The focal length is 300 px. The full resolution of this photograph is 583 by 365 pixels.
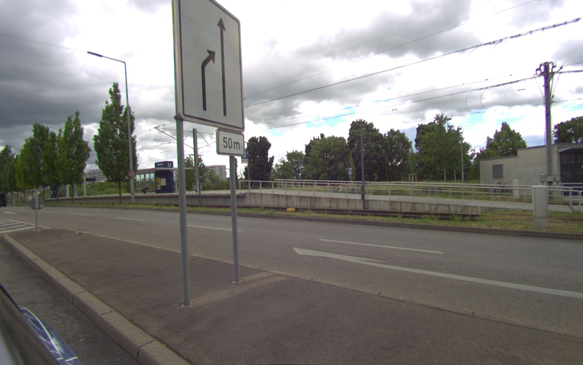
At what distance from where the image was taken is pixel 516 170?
26.4 m

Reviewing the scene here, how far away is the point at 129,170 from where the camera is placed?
2590 cm

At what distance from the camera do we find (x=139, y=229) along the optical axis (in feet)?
36.8

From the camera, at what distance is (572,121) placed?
40.6 meters

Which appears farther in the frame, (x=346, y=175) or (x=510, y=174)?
(x=346, y=175)

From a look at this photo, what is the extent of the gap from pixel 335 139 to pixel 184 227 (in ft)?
125

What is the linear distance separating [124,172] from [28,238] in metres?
18.3

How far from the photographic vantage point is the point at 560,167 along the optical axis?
22.4m

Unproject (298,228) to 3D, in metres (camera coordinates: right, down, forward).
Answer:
(0.41, 1.56, 10.39)

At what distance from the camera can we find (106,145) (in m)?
25.1

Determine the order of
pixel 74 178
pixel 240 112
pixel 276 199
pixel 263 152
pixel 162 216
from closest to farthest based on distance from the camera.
pixel 240 112
pixel 162 216
pixel 276 199
pixel 74 178
pixel 263 152

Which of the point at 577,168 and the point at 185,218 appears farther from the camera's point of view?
the point at 577,168

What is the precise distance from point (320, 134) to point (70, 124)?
34.6 metres

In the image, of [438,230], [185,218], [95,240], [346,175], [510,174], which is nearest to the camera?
[95,240]

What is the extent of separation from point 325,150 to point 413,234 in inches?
1415

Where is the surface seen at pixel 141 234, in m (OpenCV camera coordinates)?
(-4.75, 1.68, 9.90)

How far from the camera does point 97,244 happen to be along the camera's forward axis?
743 cm

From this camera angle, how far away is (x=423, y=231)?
29.9 ft

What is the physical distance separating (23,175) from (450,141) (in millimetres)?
53563

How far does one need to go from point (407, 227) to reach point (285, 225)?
4.16 metres

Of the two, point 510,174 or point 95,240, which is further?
point 510,174

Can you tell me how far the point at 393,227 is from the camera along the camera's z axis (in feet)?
32.9

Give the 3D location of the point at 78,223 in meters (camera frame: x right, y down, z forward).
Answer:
(-9.49, 1.84, 13.79)
